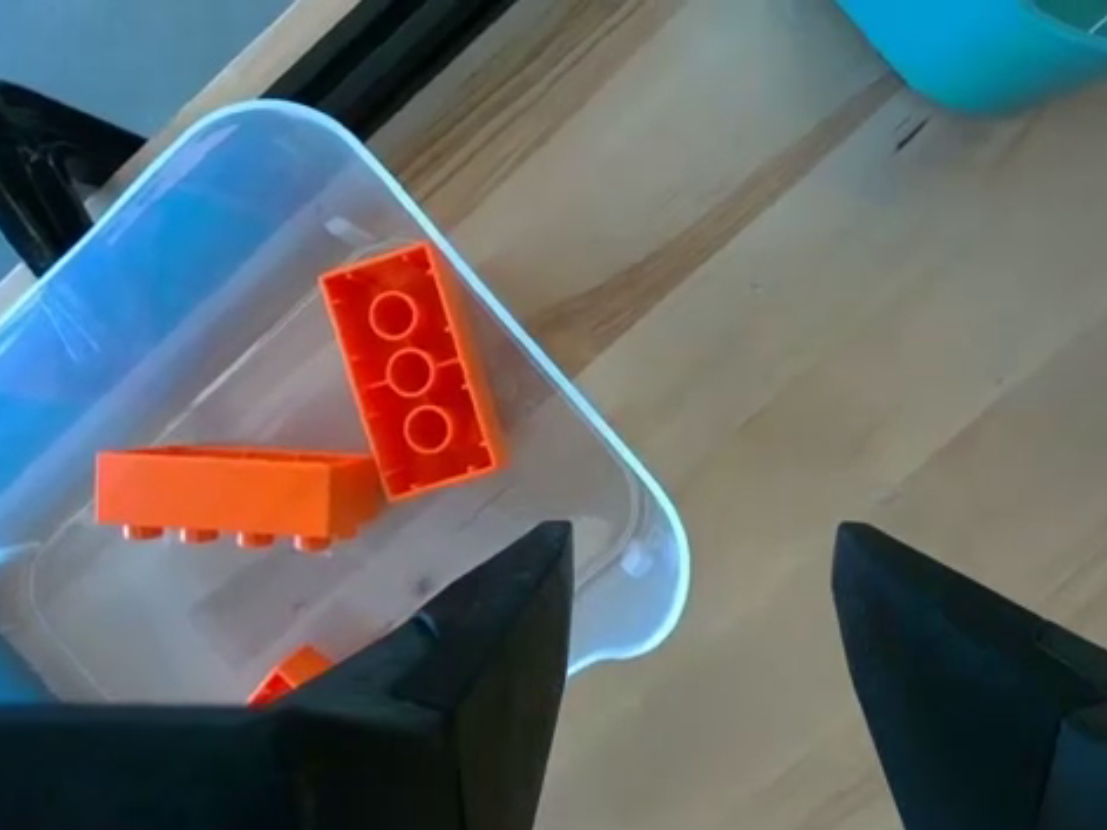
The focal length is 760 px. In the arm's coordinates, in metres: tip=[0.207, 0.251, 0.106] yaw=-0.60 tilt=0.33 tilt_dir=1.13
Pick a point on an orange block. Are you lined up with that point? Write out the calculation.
Orange block: at (259, 493)
Where the gripper would land: (705, 486)
Gap right in the picture: about -0.116 m
Gap up in the picture: about 0.001 m
Picture right, in the arm's axes = (cos(yaw), sin(yaw)) = (cos(-0.60), sin(-0.60)) = (0.825, -0.565)
Picture up, in the arm's axes = (-sin(yaw), cos(yaw)) = (0.565, 0.825)
Move = gap right * picture right + gap up * picture up = -0.116 * (0.825, -0.565) + 0.001 * (0.565, 0.825) = (-0.095, 0.066) m
New position = tip + move = (0.207, 0.251) + (-0.095, 0.066) = (0.112, 0.317) m
Distance to move = sqrt((-0.095)^2 + 0.066^2) = 0.116 m
Lined up (within 0.02 m)? 0.116 >= 0.02, so no
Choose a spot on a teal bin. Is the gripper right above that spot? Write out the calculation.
Teal bin: at (988, 55)
Where the gripper would land: (705, 486)
Gap right in the picture: about 0.062 m
Gap up in the picture: about 0.101 m
Picture right, in the arm's axes = (cos(yaw), sin(yaw)) = (cos(-0.60), sin(-0.60)) = (0.825, -0.565)
Picture up, in the arm's axes = (-sin(yaw), cos(yaw)) = (0.565, 0.825)
Move = gap right * picture right + gap up * picture up = 0.062 * (0.825, -0.565) + 0.101 * (0.565, 0.825) = (0.108, 0.048) m
New position = tip + move = (0.207, 0.251) + (0.108, 0.048) = (0.315, 0.299) m
Distance to move = sqrt(0.108^2 + 0.048^2) = 0.118 m
Lined up (within 0.02 m)? 0.118 >= 0.02, so no
